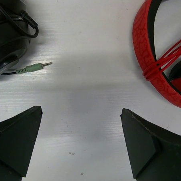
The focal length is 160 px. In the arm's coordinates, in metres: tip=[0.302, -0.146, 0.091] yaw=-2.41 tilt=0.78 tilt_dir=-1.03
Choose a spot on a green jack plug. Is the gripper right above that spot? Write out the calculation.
Green jack plug: pixel (34, 67)
Going straight down, the gripper lands at: (72, 98)
Offset right in the picture ≈ -0.051 m
Offset up in the picture ≈ 0.043 m
Picture right, in the arm's axes = (cos(yaw), sin(yaw)) = (cos(-2.41), sin(-2.41)) = (-0.744, -0.668)
Picture up, in the arm's axes = (-sin(yaw), cos(yaw)) = (0.668, -0.744)
Move = offset right × picture right + offset up × picture up = -0.051 × (-0.744, -0.668) + 0.043 × (0.668, -0.744) = (0.067, 0.002) m
Target = tip + move = (0.302, -0.146) + (0.067, 0.002) = (0.369, -0.144) m
Distance to move = √(0.067² + 0.002²) = 0.067 m
Lined up (within 0.02 m)? 0.067 ≥ 0.02, so no
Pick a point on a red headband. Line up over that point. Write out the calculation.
Red headband: pixel (147, 44)
Going straight down, the gripper lands at: (72, 98)
Offset right in the picture ≈ 0.083 m
Offset up in the picture ≈ 0.070 m
Picture right, in the arm's axes = (cos(yaw), sin(yaw)) = (cos(-2.41), sin(-2.41)) = (-0.744, -0.668)
Picture up, in the arm's axes = (-sin(yaw), cos(yaw)) = (0.668, -0.744)
Move = offset right × picture right + offset up × picture up = 0.083 × (-0.744, -0.668) + 0.070 × (0.668, -0.744) = (-0.015, -0.108) m
Target = tip + move = (0.302, -0.146) + (-0.015, -0.108) = (0.287, -0.254) m
Distance to move = √((-0.015)² + (-0.108)²) = 0.109 m
Lined up to begin with (within 0.02 m)? 0.109 ≥ 0.02, so no
